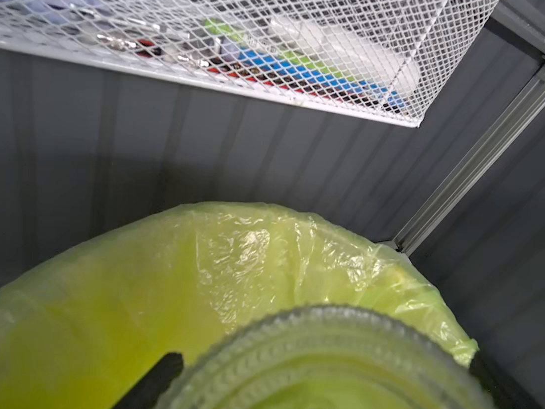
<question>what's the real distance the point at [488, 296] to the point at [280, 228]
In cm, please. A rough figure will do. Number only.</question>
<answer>57</answer>
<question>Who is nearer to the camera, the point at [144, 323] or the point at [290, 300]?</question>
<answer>point at [144, 323]</answer>
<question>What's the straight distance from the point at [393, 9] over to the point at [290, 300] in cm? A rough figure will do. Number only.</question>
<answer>22</answer>
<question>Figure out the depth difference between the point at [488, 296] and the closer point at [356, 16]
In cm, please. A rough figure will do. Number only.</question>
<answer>35</answer>
